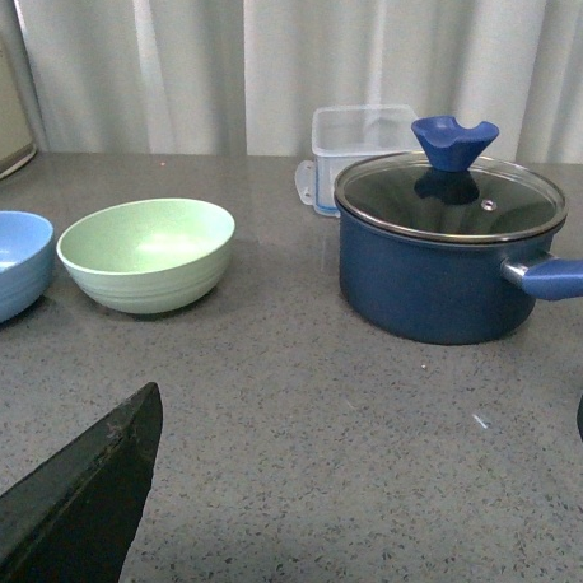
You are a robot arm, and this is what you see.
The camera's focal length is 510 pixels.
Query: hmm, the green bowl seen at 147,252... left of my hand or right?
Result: left
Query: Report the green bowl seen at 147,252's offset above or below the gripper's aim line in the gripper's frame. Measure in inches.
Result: 5.3 down
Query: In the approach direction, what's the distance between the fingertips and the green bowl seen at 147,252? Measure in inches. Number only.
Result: 13.0
